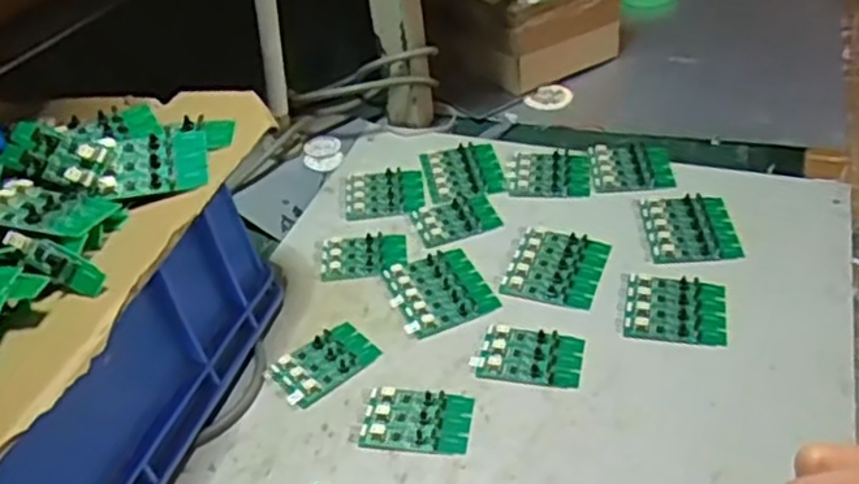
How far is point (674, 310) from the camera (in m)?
0.523
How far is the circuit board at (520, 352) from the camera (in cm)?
50.9
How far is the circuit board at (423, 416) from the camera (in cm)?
47.8
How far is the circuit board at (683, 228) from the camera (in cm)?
58.6
